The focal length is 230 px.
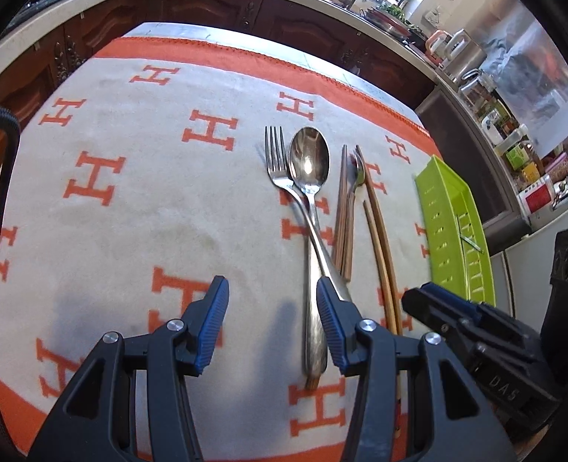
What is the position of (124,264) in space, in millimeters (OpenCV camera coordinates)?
(-100, 22, 117)

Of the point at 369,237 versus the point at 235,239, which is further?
the point at 369,237

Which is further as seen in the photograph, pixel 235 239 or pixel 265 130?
pixel 265 130

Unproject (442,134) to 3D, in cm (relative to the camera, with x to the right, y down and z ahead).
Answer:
(61.4, -35.5, 66.3)

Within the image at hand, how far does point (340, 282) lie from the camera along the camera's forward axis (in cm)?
16.3

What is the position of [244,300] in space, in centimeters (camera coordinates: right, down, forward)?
(-2.5, 4.4, 14.0)

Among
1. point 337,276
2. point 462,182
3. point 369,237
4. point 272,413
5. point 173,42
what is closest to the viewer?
point 272,413

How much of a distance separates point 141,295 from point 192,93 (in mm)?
199

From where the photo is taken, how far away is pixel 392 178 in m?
0.262

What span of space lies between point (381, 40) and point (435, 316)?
859 millimetres

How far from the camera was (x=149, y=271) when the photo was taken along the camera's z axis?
12.3cm

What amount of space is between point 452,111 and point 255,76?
2.642ft

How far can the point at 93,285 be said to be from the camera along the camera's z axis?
10.3 centimetres

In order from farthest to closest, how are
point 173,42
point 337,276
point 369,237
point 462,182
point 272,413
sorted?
1. point 462,182
2. point 173,42
3. point 369,237
4. point 337,276
5. point 272,413

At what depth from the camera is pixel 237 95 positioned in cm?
21.4

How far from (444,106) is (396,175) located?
727 mm

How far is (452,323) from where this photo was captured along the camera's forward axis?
0.100 meters

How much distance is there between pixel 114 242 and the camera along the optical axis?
0.389 feet

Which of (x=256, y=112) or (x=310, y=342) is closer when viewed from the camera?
(x=310, y=342)

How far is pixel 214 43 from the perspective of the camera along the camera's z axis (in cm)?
25.6

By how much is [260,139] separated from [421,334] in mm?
252

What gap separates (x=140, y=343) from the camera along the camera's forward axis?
6.9 centimetres

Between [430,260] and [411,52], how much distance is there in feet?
2.797
